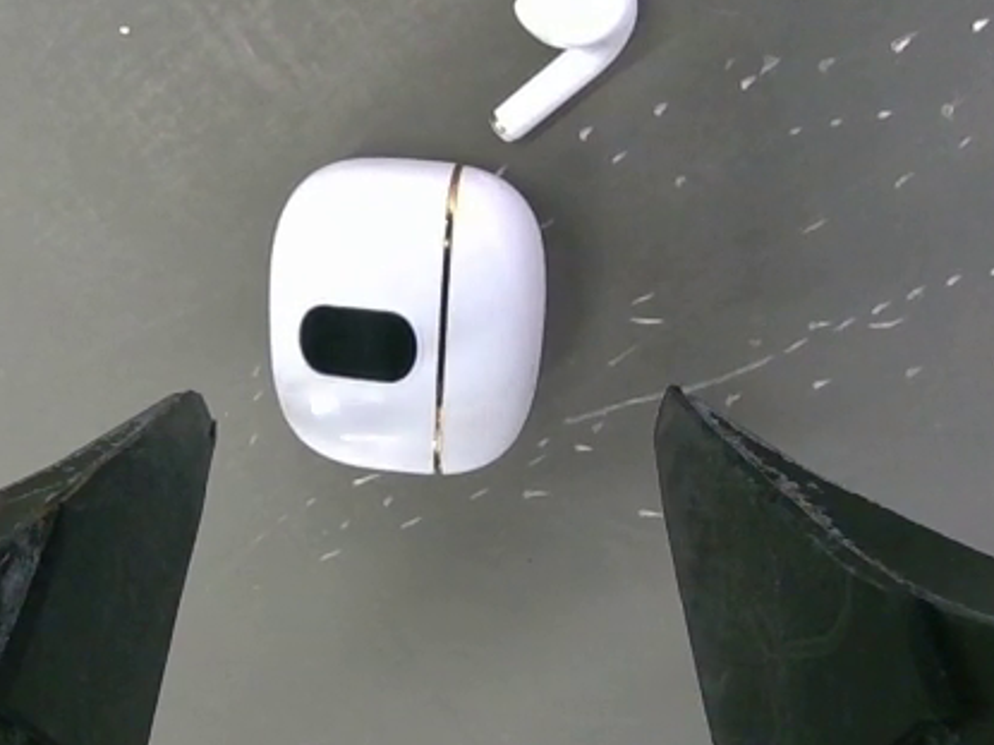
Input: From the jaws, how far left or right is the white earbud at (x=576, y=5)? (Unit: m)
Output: Best guess: 0.022 m right.
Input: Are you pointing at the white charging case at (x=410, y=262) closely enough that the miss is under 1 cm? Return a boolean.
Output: false
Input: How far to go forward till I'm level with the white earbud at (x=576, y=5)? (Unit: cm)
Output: About 4.2 cm along the axis.
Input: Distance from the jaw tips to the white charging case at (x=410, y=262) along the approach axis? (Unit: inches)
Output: Looks like 0.6 in.
